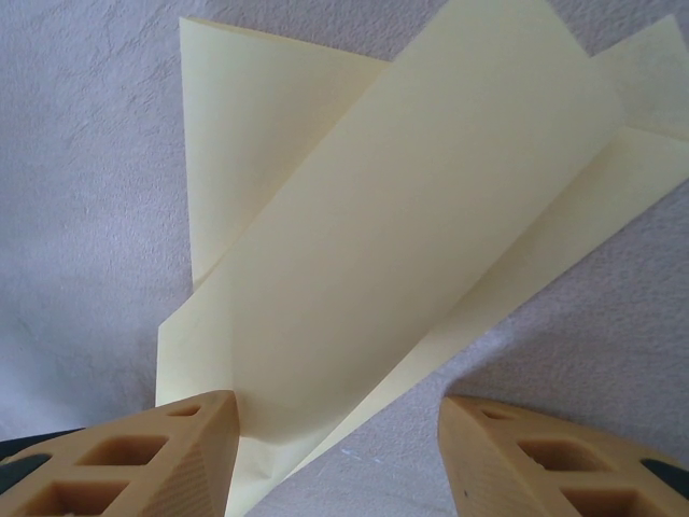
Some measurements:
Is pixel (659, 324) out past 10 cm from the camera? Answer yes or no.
No.
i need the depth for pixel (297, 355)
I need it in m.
0.088 m.
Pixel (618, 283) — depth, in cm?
6.4 cm.
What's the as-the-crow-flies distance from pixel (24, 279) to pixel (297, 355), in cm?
12.3 cm.
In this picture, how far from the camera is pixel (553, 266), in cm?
6.6 cm.
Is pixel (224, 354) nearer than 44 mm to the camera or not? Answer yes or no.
No.
